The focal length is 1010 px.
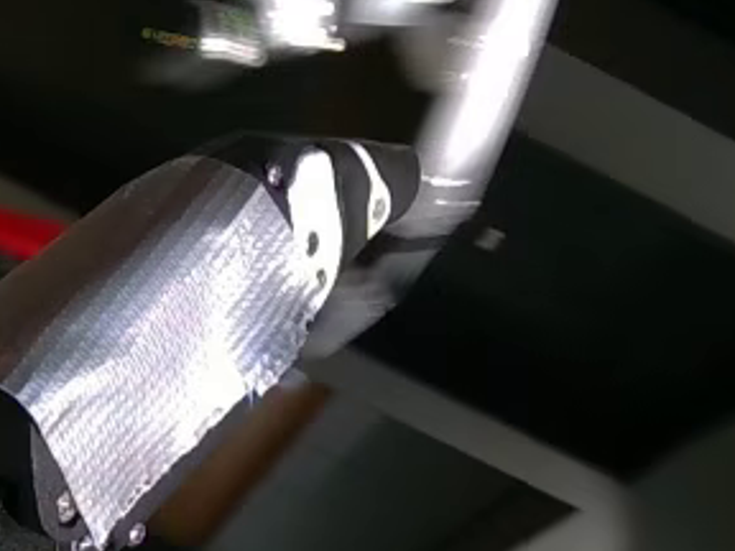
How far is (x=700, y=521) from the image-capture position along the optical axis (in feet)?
9.600

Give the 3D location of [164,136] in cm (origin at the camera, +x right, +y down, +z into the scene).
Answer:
(-50.8, -34.6, 251.3)

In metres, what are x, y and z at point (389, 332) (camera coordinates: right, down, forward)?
(0.053, 0.158, 2.750)

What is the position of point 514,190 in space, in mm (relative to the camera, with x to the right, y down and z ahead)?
(316, -183, 2338)

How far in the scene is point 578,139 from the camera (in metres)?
2.176

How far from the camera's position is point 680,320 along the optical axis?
96.65 inches

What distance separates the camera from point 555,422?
2806mm

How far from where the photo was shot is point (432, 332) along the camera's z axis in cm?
271.0

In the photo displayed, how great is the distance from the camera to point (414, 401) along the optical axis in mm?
2867

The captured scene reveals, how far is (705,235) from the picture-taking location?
226.9cm

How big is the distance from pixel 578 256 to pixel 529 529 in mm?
1144

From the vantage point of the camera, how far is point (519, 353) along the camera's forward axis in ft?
8.768

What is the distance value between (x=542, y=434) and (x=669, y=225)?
2.652 ft

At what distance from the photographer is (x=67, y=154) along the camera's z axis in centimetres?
264.5
